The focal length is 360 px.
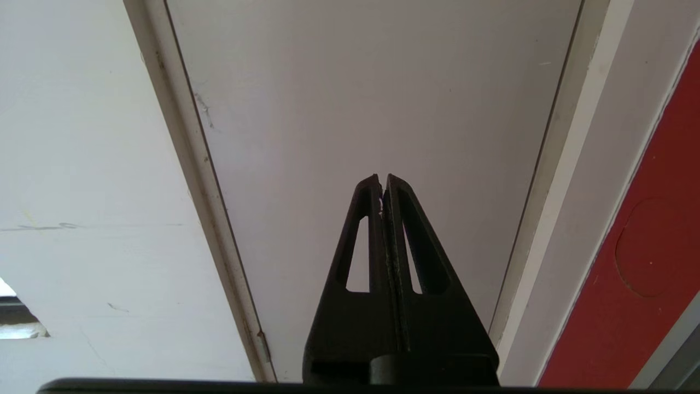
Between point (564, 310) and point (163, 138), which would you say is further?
point (564, 310)

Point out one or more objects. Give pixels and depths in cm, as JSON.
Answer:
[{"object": "white door", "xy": [372, 98], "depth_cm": 51.0}]

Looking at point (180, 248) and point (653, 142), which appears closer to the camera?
point (653, 142)

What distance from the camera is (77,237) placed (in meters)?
0.62

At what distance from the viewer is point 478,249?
669 mm

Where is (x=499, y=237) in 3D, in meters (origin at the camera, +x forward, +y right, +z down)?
(0.651, 0.272, 0.063)

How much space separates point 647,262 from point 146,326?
0.92 m

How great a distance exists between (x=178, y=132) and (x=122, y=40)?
13.4 cm

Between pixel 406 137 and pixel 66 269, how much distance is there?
679mm

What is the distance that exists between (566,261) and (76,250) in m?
0.88

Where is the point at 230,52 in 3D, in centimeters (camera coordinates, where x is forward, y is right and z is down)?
(47.4, -16.2, -20.1)

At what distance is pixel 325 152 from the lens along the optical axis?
55.7 cm

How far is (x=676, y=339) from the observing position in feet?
1.52

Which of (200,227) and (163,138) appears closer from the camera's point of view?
(163,138)

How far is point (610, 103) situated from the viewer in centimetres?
47.0

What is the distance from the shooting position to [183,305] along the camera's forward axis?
0.72 m

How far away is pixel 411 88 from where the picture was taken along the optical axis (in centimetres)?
50.2

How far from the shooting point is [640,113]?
47.5 centimetres
